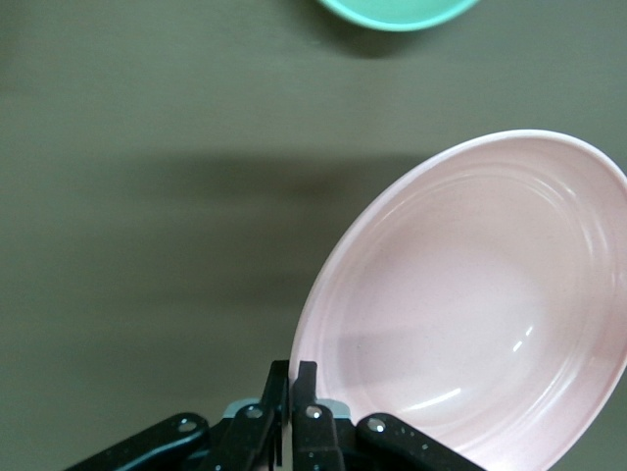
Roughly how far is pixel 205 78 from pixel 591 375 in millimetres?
275

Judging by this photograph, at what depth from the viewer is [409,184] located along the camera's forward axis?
0.126 m

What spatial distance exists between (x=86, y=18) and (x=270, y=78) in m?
0.117

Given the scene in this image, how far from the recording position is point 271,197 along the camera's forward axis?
0.915ft

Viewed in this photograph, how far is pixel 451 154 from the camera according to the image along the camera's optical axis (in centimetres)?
12.5

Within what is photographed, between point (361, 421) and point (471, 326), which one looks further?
point (471, 326)

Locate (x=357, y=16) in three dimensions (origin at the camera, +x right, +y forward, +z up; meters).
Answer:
(0.023, 0.214, 0.127)

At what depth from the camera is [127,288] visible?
288mm

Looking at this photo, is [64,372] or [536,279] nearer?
[536,279]

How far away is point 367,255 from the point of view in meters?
0.141

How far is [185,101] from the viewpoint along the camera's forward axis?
0.253 metres

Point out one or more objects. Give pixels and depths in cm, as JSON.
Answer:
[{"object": "pink plate", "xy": [470, 294], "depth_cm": 16.1}]

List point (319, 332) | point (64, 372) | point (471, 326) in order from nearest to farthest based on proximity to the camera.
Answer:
point (319, 332) < point (471, 326) < point (64, 372)

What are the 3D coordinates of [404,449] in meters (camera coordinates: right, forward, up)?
(0.023, 0.098, -0.054)

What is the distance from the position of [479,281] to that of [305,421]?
94mm

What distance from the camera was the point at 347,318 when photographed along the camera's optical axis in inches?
5.91

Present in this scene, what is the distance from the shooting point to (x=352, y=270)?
14.1 cm

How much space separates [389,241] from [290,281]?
0.168 meters
